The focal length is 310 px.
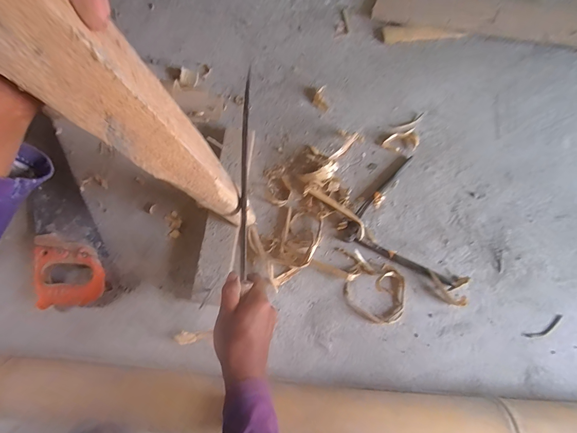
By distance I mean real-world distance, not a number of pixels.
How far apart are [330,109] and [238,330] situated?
0.47 m

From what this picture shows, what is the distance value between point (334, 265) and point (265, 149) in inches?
10.45

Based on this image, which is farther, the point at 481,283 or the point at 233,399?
the point at 481,283

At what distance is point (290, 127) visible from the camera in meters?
0.64

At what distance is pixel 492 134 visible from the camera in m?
0.63

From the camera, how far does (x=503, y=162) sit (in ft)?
2.03

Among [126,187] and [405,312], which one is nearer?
[405,312]

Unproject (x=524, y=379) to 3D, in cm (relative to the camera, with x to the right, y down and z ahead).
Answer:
(38.0, 26.1, 50.5)

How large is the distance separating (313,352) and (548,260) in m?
0.46

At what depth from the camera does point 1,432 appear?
1.571 ft

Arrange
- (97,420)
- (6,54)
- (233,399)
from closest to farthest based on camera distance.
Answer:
(6,54) → (233,399) → (97,420)

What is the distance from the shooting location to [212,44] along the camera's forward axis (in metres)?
0.70

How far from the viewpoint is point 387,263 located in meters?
0.56

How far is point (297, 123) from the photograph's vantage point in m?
0.64

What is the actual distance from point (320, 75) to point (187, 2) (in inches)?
13.78

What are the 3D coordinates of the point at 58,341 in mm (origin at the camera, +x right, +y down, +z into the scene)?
(-371, 202, 507)

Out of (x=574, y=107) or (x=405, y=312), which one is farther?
(x=574, y=107)

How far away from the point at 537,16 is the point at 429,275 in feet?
1.94

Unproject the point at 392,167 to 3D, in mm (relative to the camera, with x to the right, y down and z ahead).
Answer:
(204, -95, 617)

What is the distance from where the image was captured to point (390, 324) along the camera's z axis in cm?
52.9

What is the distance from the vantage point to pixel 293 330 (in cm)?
53.3

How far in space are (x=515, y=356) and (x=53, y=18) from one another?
2.237ft

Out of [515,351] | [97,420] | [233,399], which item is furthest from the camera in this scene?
[515,351]
